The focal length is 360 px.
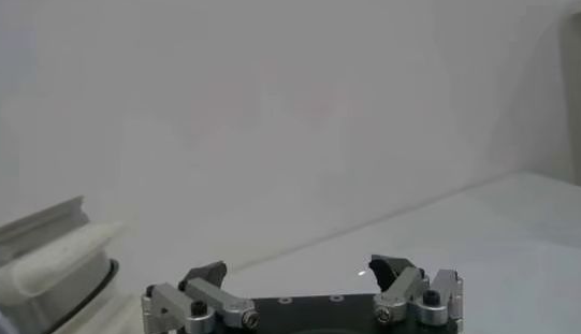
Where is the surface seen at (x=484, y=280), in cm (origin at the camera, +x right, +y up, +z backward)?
(17.0, -10.0, -30.9)

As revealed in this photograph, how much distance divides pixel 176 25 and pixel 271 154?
241 mm

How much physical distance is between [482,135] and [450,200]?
0.361 feet

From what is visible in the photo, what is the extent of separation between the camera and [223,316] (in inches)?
5.61

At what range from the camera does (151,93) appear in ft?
1.814

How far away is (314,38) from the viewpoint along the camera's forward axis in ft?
1.729

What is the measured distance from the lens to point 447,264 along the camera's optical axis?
1.176 feet

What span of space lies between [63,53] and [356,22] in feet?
1.491

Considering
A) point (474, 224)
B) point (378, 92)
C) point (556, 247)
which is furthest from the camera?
point (378, 92)

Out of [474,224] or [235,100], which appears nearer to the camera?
[474,224]

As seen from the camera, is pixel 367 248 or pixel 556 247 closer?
pixel 556 247

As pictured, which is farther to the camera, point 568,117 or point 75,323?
point 568,117

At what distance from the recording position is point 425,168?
22.10 inches

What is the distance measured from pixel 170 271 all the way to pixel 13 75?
409mm

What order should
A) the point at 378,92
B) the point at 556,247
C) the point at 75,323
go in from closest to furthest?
the point at 75,323 < the point at 556,247 < the point at 378,92

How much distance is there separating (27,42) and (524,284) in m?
0.724

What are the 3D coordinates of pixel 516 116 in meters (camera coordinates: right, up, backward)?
(0.340, 0.076, -0.545)

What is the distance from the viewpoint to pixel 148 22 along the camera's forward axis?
0.539m

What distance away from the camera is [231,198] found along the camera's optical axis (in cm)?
57.8

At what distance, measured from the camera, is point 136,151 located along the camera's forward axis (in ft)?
1.864

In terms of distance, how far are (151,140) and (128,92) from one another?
3.21 inches

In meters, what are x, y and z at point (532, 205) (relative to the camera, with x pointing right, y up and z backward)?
(0.296, -0.048, -0.438)

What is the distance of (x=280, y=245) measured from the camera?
0.591 m
